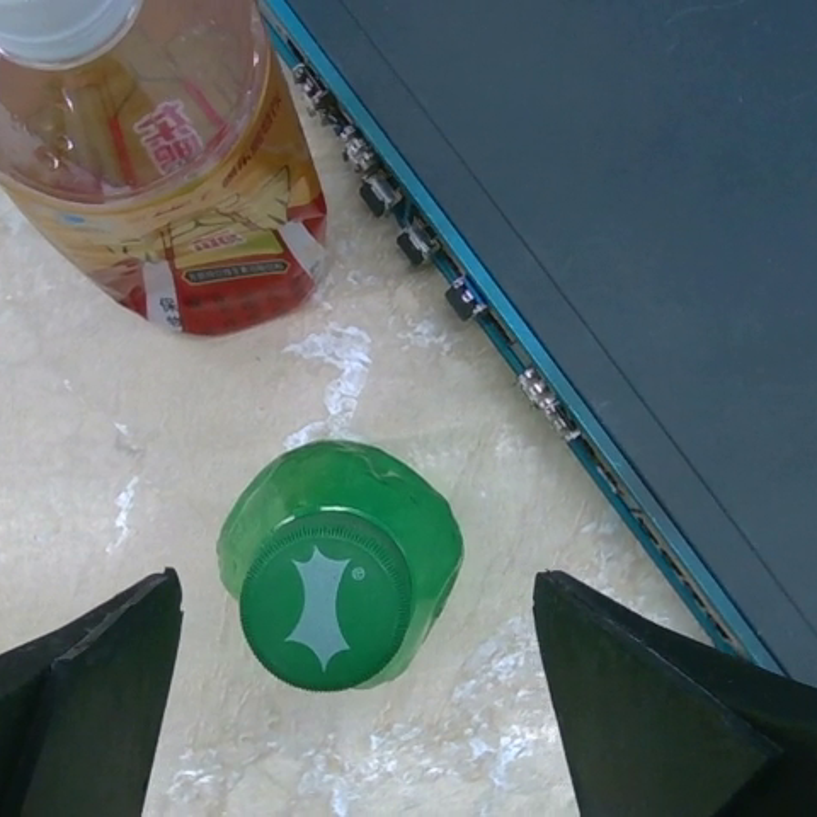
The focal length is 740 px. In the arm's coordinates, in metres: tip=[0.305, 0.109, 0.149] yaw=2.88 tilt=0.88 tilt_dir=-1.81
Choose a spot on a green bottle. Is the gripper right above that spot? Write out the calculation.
Green bottle: at (337, 552)
Where the gripper would land: (356, 599)
Offset right in the image ~ -0.003 m
Offset up in the image ~ 0.011 m
Image right, in the arm's axes = (cos(yaw), sin(yaw)) = (cos(2.88), sin(2.88)) = (-0.966, 0.259)
Image up, in the arm's axes = (-sin(yaw), cos(yaw)) = (-0.259, -0.966)
Move = offset right * image right + offset up * image up = -0.003 * (-0.966, 0.259) + 0.011 * (-0.259, -0.966) = (0.000, -0.011) m
Target = tip + move = (0.305, 0.109) + (0.000, -0.011) = (0.305, 0.098) m
Distance to move = sqrt(0.000**2 + (-0.011)**2) = 0.011 m
Lined up (within 0.02 m)? 0.011 < 0.02, so yes
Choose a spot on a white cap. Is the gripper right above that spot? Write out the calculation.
White cap: at (22, 38)
Where the gripper would land: (356, 599)
Offset right in the image ~ -0.054 m
Offset up in the image ~ 0.095 m
Image right, in the arm's axes = (cos(yaw), sin(yaw)) = (cos(2.88), sin(2.88)) = (-0.966, 0.259)
Image up, in the arm's axes = (-sin(yaw), cos(yaw)) = (-0.259, -0.966)
Move = offset right * image right + offset up * image up = -0.054 * (-0.966, 0.259) + 0.095 * (-0.259, -0.966) = (0.028, -0.106) m
Target = tip + move = (0.305, 0.109) + (0.028, -0.106) = (0.333, 0.003) m
Distance to move = sqrt(0.028**2 + (-0.106)**2) = 0.110 m
Lined up (within 0.02 m)? 0.110 >= 0.02, so no
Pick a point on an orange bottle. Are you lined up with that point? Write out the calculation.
Orange bottle: at (123, 109)
Where the gripper would land: (356, 599)
Offset right in the image ~ -0.044 m
Offset up in the image ~ 0.095 m
Image right, in the arm's axes = (cos(yaw), sin(yaw)) = (cos(2.88), sin(2.88)) = (-0.966, 0.259)
Image up, in the arm's axes = (-sin(yaw), cos(yaw)) = (-0.259, -0.966)
Move = offset right * image right + offset up * image up = -0.044 * (-0.966, 0.259) + 0.095 * (-0.259, -0.966) = (0.018, -0.103) m
Target = tip + move = (0.305, 0.109) + (0.018, -0.103) = (0.323, 0.006) m
Distance to move = sqrt(0.018**2 + (-0.103)**2) = 0.105 m
Lined up (within 0.02 m)? 0.105 >= 0.02, so no
